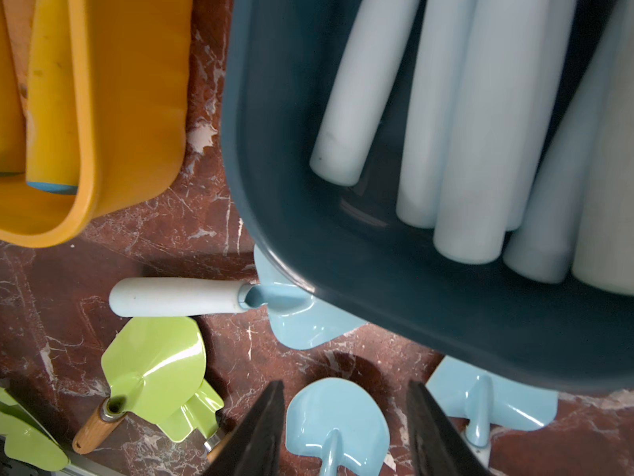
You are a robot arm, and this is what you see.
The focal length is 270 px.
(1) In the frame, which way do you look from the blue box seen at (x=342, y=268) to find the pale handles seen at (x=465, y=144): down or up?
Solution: up
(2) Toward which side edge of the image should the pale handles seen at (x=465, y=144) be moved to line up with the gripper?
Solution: left
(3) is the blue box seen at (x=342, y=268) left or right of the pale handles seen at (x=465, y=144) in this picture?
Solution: left
